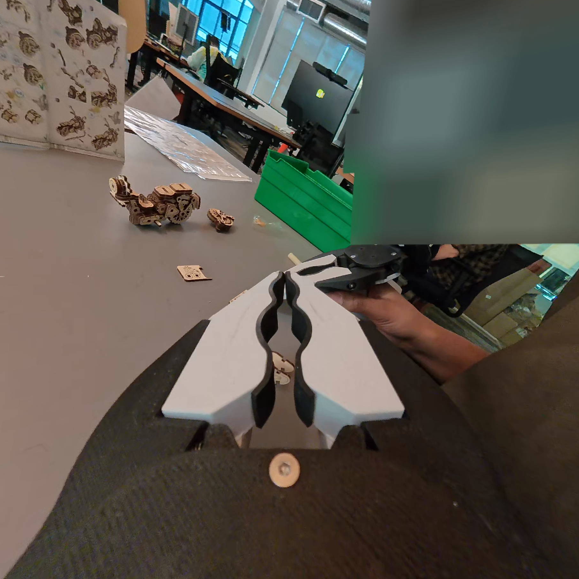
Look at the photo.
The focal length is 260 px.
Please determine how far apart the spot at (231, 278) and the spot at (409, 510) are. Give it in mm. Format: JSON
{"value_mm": 280}
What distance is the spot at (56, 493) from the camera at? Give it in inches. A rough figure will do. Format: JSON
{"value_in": 4}
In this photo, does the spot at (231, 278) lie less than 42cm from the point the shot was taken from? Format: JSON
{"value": true}
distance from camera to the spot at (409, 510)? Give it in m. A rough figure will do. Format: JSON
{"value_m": 0.04}
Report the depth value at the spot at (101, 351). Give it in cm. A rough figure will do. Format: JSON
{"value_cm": 17}
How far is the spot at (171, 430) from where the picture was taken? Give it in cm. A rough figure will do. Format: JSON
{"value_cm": 6}
